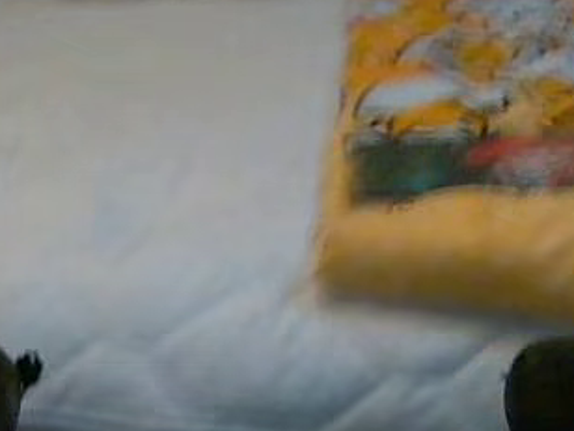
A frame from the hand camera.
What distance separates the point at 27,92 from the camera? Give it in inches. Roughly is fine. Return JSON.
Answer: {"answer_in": 33}
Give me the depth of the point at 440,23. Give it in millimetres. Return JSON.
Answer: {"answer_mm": 1006}
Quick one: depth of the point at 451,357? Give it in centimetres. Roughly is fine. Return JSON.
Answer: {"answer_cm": 44}
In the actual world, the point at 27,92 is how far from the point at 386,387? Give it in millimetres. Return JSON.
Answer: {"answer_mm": 591}
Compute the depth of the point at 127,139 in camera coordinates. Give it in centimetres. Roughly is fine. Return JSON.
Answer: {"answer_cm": 71}
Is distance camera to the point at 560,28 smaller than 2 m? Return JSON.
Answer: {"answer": true}
